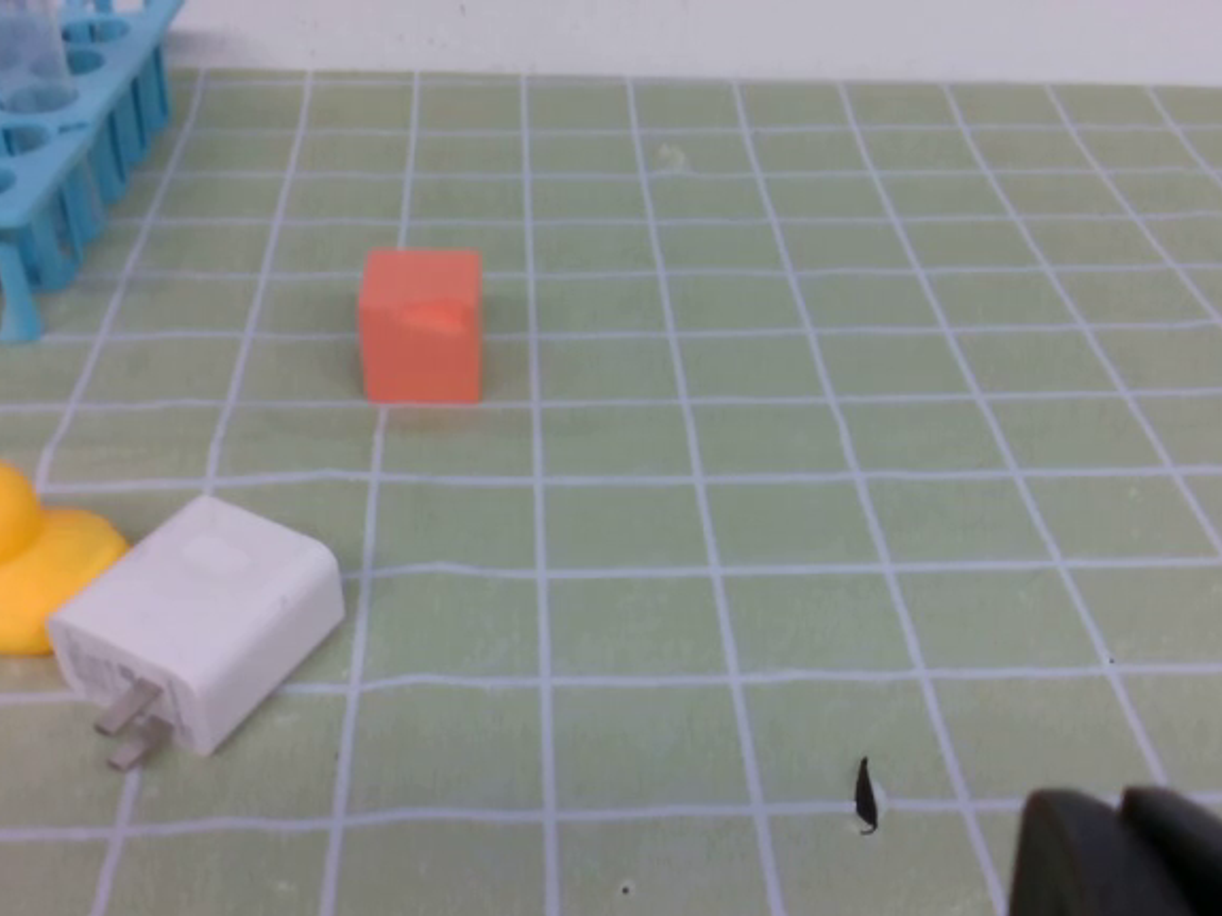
Prompt: Estimate depth: the white charger. (Unit: mm)
Response: approx. 313 mm

Prompt: Quick check: width of the white charger (mm)?
Response: approx. 67 mm

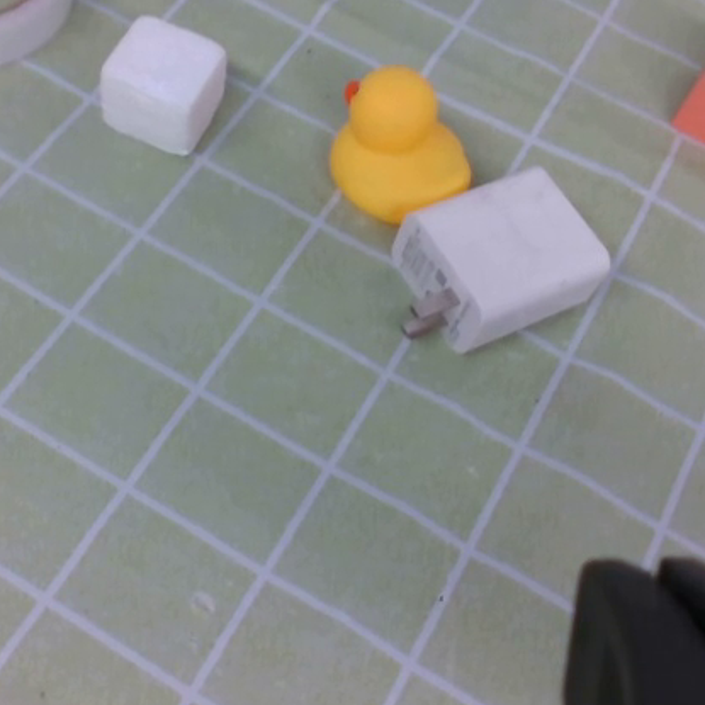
Prompt: Estimate depth: the white charger. (Unit: mm)
Response: approx. 343 mm

